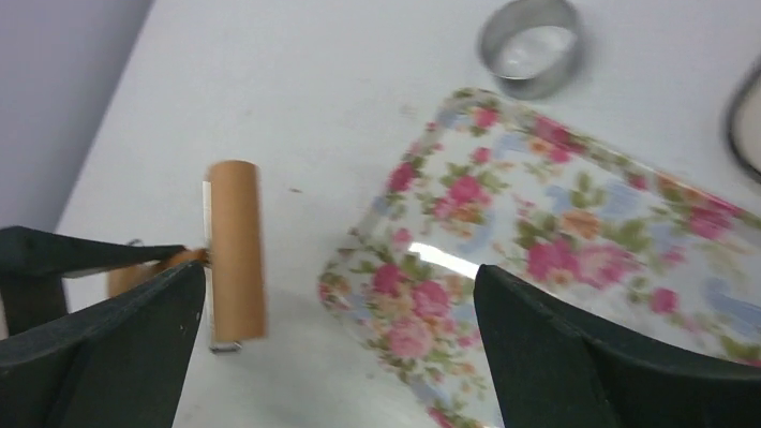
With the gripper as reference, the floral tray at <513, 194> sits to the right.
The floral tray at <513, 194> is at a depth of 340 mm.
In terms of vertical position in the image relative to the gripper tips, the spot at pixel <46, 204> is further up.
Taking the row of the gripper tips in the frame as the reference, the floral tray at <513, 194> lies above it.
